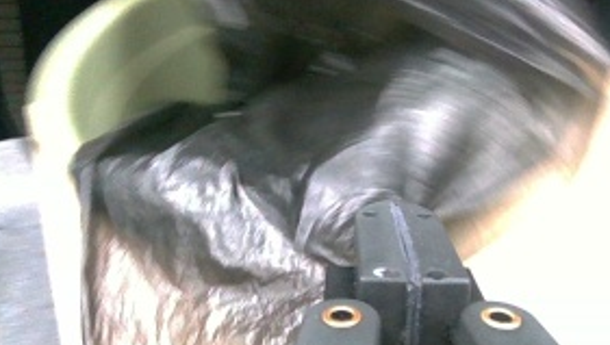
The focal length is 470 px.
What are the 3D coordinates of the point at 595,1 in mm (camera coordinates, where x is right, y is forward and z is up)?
(966, 1522, 571)

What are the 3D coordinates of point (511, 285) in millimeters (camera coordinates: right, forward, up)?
(150, 328, -82)

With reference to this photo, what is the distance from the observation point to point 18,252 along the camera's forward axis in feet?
4.131

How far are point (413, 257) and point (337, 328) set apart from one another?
2.4 centimetres

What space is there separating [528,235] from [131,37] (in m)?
0.308

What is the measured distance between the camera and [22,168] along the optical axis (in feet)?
4.871

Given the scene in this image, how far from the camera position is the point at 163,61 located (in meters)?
0.268

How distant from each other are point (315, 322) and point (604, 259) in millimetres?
354

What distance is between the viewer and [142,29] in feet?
0.832

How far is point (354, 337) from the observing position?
64 millimetres

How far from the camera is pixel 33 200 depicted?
54.55 inches

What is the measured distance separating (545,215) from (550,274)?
0.058 metres

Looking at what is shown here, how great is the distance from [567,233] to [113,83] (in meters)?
0.335

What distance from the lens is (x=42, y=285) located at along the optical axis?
3.872 ft

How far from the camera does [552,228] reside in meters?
0.360

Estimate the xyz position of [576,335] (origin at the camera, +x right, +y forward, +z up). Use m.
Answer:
(0.183, 0.297, -0.110)

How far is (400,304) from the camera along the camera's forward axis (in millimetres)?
75
